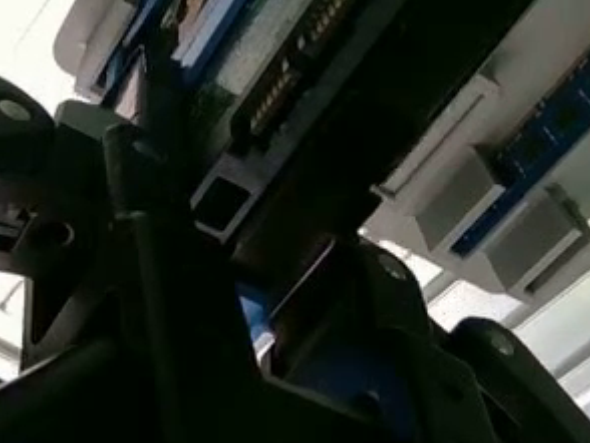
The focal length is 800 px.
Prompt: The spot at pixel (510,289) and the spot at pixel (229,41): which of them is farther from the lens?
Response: spot at pixel (510,289)

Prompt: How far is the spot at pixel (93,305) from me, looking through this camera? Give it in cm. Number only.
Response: 9.5

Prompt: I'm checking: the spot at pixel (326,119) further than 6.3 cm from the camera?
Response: yes

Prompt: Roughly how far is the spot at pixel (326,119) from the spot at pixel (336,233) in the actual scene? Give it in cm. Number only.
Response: 2.2

